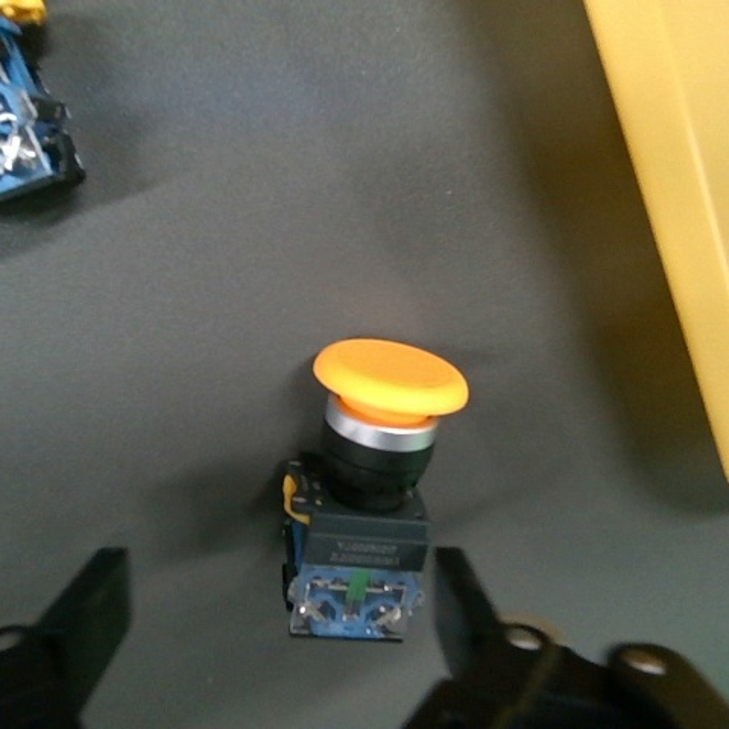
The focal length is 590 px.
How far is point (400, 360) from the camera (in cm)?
15.4
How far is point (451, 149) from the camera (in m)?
0.153
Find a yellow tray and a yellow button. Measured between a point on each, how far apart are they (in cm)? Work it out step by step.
Yellow tray: pixel (696, 69), depth: about 15.1 cm
Yellow button: pixel (392, 383), depth: about 14.1 cm
Difference in the image plane: about 11.4 cm
Depth difference = 15.1 - 14.1 = 1.0 cm
Total distance = sqrt(difference in the image plane^2 + depth difference^2) = sqrt(11.4^2 + 1.0^2) = 11.4 cm
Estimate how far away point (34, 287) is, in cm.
15.1
